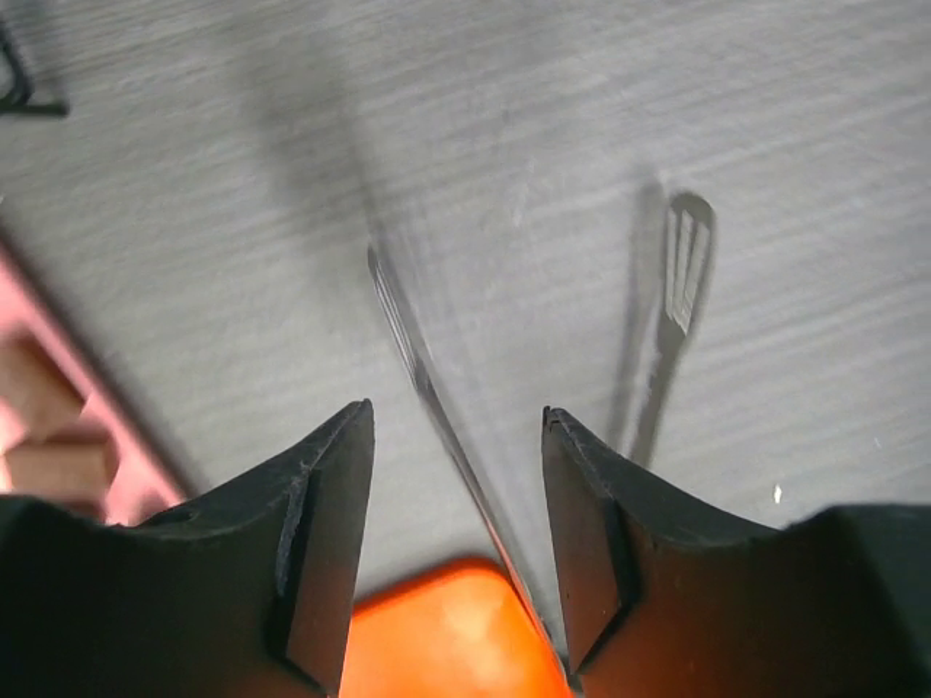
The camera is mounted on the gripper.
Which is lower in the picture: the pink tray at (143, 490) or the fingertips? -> the pink tray at (143, 490)
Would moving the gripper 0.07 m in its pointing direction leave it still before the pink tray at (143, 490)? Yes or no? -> no
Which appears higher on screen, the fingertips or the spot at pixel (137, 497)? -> the fingertips
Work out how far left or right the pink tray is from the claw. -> left by 0.141 m
